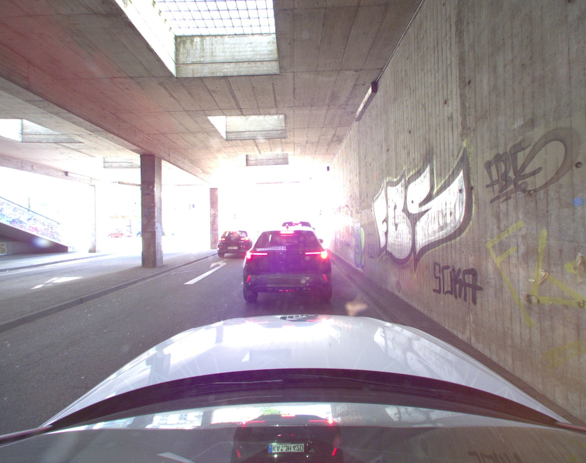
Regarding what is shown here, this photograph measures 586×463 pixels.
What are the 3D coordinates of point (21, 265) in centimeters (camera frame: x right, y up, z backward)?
(-1242, -152, -1102)

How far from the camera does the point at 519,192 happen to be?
2.13 metres

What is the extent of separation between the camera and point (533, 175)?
6.54 feet

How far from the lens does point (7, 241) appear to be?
46.2 feet

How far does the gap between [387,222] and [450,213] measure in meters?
2.09

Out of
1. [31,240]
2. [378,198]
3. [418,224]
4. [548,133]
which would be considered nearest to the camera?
[548,133]

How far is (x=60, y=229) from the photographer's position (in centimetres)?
1522

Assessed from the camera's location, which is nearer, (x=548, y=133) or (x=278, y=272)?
(x=548, y=133)

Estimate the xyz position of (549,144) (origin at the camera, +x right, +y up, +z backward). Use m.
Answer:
(2.06, 0.69, -1.85)

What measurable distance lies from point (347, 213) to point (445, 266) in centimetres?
615

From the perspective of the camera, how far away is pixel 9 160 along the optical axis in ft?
36.3

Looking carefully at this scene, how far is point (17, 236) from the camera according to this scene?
14.1 metres

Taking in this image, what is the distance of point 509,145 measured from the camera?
85.8 inches

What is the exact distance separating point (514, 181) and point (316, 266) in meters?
3.04

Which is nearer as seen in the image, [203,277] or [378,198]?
[378,198]

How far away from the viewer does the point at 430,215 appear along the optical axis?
11.6 feet

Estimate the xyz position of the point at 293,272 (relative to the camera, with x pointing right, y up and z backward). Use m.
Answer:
(0.00, -0.75, -4.41)

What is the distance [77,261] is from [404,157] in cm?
1609

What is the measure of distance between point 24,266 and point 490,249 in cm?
1656

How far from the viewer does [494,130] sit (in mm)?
2356

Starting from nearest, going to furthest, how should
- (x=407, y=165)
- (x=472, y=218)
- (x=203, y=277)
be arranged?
1. (x=472, y=218)
2. (x=407, y=165)
3. (x=203, y=277)

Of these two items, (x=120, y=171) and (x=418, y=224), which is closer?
(x=418, y=224)

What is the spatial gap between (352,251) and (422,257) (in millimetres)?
4620
